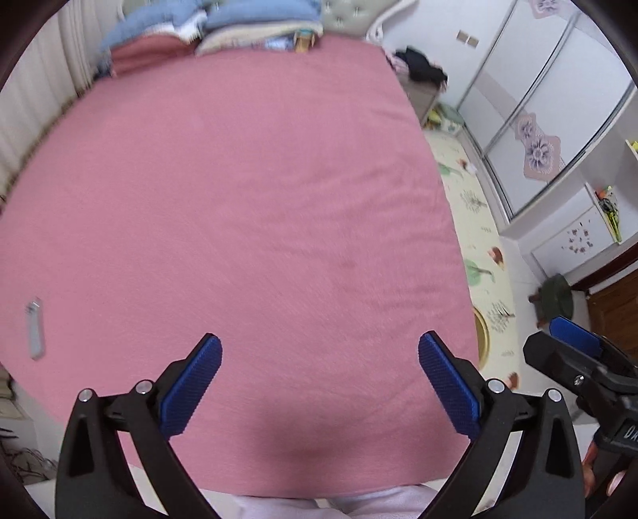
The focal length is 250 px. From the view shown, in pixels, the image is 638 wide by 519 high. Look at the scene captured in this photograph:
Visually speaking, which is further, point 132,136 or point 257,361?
point 132,136

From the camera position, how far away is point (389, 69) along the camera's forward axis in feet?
3.12

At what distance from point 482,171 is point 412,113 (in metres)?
1.09

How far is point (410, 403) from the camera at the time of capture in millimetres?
362

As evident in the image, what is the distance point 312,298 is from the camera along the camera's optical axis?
41.9 cm

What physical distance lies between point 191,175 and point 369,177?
1.392 ft

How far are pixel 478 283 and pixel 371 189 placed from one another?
3.161 feet

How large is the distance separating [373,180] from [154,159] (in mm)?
575

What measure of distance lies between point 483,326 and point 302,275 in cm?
72.2

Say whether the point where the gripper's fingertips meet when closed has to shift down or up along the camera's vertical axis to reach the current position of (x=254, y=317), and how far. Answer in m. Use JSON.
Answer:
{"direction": "down", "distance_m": 0.048}

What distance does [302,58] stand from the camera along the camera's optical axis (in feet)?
2.82

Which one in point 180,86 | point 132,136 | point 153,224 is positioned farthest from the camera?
point 180,86

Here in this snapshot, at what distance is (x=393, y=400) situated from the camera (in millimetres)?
363

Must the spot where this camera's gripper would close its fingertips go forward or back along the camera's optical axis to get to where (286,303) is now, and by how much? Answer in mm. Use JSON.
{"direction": "forward", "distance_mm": 279}

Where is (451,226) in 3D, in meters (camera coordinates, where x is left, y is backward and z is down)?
(-0.330, -0.552, -0.101)

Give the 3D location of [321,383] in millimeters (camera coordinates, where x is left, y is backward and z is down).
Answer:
(-2, -363, 186)

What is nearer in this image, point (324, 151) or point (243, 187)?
point (243, 187)

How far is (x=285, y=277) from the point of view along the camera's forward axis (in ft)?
1.40

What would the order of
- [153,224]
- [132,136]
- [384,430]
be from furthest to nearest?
[132,136] → [153,224] → [384,430]

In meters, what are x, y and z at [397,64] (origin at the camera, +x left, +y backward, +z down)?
(-0.502, -1.136, -1.319)

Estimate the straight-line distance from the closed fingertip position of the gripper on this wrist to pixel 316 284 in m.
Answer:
0.30

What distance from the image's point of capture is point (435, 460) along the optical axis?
1.032ft

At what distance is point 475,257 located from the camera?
3.860 ft

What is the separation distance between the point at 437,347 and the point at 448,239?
20.23 inches

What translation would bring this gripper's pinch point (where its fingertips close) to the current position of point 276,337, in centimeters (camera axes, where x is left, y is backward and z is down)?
(7.1, -25.4, 7.9)

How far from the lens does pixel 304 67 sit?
803 millimetres

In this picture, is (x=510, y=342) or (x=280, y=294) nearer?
(x=280, y=294)
